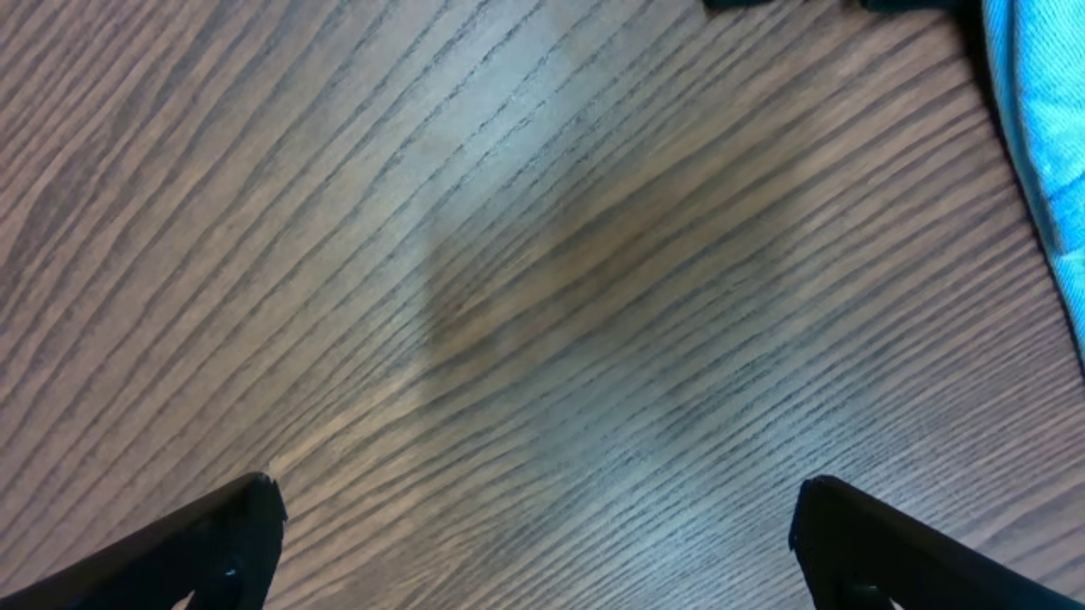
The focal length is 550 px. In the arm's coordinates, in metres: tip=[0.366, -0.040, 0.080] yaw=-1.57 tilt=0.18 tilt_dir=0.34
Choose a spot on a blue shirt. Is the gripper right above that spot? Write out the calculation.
Blue shirt: at (1043, 136)
Going straight down, the gripper lands at: (555, 340)
Error right in the image ≈ 0.126 m
Error up in the image ≈ 0.065 m
Image right, in the arm's axes = (cos(yaw), sin(yaw)) = (cos(-1.57), sin(-1.57)) = (0.001, -1.000)
Image up, in the arm's axes = (-sin(yaw), cos(yaw)) = (1.000, 0.001)
Move = error right × image right + error up × image up = 0.126 × (0.001, -1.000) + 0.065 × (1.000, 0.001) = (0.065, -0.126) m
New position = tip + move = (0.366, -0.040) + (0.065, -0.126) = (0.431, -0.166) m
Distance to move = √(0.065² + (-0.126)²) = 0.142 m
Lined up (within 0.02 m)? 0.142 ≥ 0.02, so no
